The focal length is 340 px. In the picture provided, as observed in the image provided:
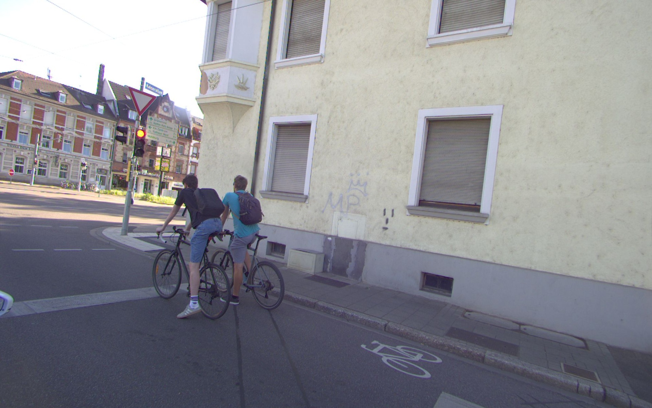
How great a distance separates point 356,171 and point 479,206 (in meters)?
2.63

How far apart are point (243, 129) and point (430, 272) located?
20.4ft

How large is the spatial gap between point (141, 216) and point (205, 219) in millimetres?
15629

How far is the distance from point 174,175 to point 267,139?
61.8 metres

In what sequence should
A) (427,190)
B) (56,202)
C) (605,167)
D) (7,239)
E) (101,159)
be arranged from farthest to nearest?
(101,159) → (56,202) → (7,239) → (427,190) → (605,167)

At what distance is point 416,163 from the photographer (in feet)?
22.3

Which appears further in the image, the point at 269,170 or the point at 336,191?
the point at 269,170

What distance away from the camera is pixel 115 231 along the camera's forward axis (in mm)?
10762

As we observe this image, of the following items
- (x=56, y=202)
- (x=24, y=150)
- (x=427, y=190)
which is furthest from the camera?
(x=24, y=150)

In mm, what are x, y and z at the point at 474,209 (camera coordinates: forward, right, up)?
(6330, 2777, 68)

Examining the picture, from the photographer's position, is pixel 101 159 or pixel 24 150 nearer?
pixel 24 150

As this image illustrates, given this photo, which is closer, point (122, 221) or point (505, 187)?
point (505, 187)

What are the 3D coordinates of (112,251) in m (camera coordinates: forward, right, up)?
(7.82, -5.02, -0.86)

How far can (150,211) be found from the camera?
2198 cm

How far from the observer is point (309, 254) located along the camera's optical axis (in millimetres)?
7452

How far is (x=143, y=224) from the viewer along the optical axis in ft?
47.5

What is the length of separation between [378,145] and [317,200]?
1.91 meters

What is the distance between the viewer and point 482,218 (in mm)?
6007

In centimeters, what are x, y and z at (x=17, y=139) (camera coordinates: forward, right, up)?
(4446, -4107, 934)

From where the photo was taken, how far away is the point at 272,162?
29.3 ft

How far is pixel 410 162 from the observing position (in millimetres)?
6848

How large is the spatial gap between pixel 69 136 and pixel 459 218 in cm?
5998

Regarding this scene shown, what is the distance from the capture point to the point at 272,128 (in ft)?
29.0
